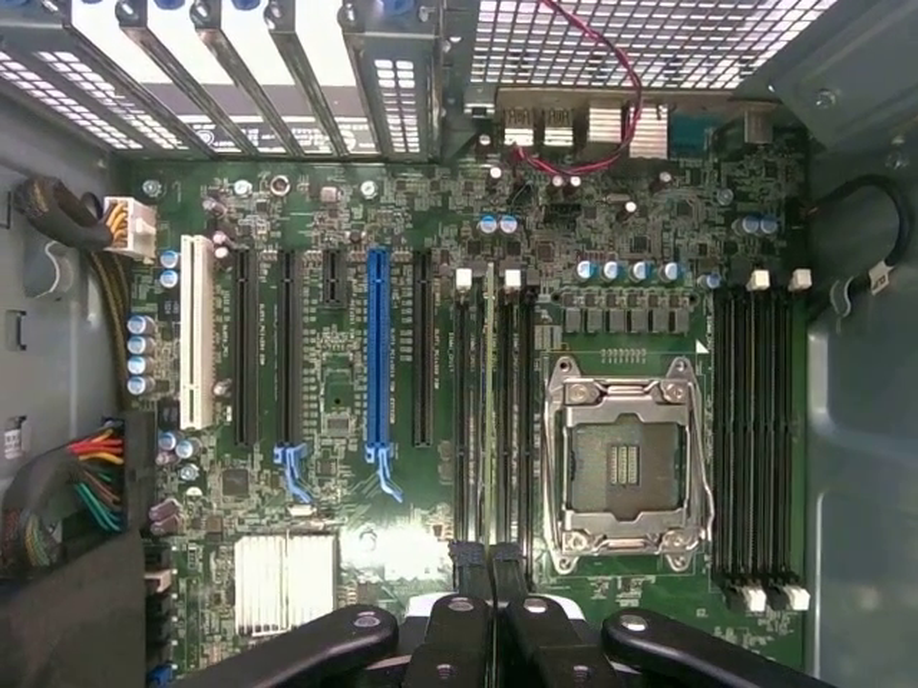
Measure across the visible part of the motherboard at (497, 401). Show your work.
True size: about 32.0 cm
Edge pixels: (138, 406), (803, 398)
Size in the image = sqrt((803 - 138)^2 + (406 - 398)^2) = 665 px
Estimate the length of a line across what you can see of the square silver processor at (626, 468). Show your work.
True size: about 8.2 cm
Edge pixels: (624, 379), (628, 552)
Size in the image = sqrt((628 - 624)^2 + (552 - 379)^2) = 173 px
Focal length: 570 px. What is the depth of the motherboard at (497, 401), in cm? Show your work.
Distance from the camera = focal length * true size / size in the image = 570 * 32.0 / 665 = 27.4 cm
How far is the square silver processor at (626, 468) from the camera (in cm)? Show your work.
Distance from the camera = focal length * true size / size in the image = 570 * 8.2 / 173 = 27.0 cm
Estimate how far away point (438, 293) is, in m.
0.268
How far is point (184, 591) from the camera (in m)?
0.264
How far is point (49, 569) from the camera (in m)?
0.190
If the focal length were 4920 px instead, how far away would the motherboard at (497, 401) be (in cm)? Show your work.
Distance from the camera = focal length * true size / size in the image = 4920 * 32.0 / 665 = 236.8 cm
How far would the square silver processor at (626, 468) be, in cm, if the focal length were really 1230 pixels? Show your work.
Distance from the camera = focal length * true size / size in the image = 1230 * 8.2 / 173 = 58.3 cm
